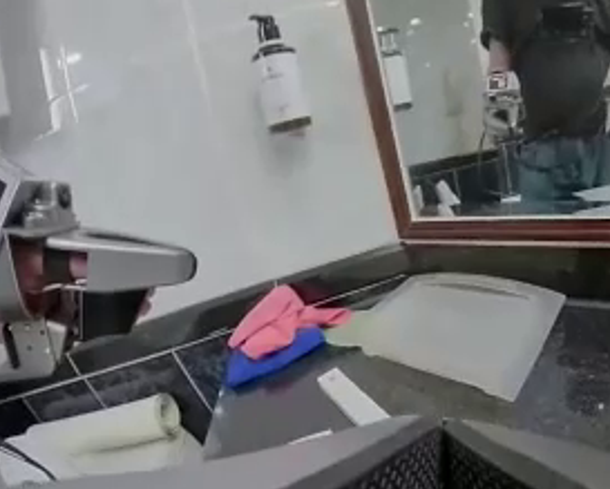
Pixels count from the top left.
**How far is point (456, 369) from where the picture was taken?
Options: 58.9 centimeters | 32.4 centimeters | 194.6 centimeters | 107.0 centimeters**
32.4 centimeters

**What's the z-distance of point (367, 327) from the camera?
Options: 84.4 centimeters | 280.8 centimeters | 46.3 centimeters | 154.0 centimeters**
46.3 centimeters

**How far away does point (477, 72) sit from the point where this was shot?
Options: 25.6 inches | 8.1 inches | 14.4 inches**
14.4 inches

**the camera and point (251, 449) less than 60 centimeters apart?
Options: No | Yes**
Yes

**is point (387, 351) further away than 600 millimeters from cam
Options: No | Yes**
No

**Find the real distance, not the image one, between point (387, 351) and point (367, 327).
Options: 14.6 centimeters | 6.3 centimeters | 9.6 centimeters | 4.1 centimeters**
6.3 centimeters

